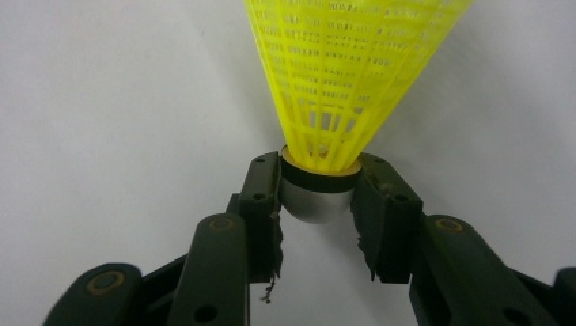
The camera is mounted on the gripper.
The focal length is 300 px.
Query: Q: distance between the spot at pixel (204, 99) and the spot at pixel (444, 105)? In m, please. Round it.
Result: roughly 0.10 meters
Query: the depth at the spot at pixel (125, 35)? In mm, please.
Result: roughly 117 millimeters
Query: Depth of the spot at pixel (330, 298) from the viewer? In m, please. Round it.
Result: roughly 0.14 meters
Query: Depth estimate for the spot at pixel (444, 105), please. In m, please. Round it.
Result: roughly 0.12 meters
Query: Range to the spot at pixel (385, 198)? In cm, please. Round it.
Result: roughly 7 centimeters
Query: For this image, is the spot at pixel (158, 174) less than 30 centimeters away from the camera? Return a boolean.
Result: true
